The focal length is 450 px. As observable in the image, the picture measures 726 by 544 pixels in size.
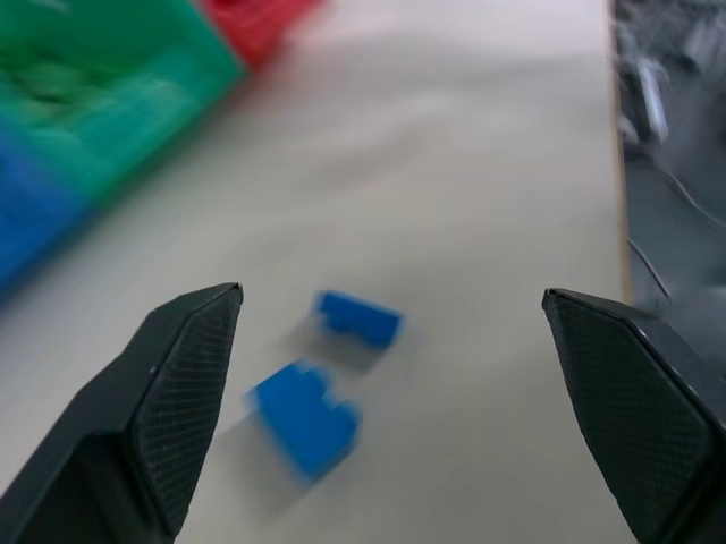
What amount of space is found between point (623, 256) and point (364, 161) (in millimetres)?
131

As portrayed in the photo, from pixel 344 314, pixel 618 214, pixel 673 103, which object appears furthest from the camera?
pixel 673 103

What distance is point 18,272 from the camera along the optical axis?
0.538 ft

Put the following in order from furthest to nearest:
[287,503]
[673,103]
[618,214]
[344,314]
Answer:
1. [673,103]
2. [618,214]
3. [344,314]
4. [287,503]

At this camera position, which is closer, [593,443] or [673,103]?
[593,443]

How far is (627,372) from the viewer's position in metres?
0.071

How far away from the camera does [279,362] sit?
0.533 ft

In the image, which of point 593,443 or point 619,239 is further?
point 619,239

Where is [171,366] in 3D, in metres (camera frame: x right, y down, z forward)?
(-0.028, 0.014, 0.065)

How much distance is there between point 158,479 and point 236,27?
10.38 inches

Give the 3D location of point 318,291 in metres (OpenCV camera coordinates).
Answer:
(-0.018, 0.007, 0.182)

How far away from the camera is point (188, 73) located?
232 mm

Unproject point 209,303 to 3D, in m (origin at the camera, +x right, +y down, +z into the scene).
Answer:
(-0.028, 0.005, 0.082)

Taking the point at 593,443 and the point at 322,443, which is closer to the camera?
the point at 593,443

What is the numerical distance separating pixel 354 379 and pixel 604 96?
0.827 ft

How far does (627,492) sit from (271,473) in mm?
102

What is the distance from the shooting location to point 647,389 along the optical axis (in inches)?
2.61

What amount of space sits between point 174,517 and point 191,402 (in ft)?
0.054

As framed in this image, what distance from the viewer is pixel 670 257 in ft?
0.632

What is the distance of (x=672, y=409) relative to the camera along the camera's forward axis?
62 mm

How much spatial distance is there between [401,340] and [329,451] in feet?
0.167

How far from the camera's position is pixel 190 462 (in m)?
0.071

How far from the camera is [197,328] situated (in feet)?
0.245
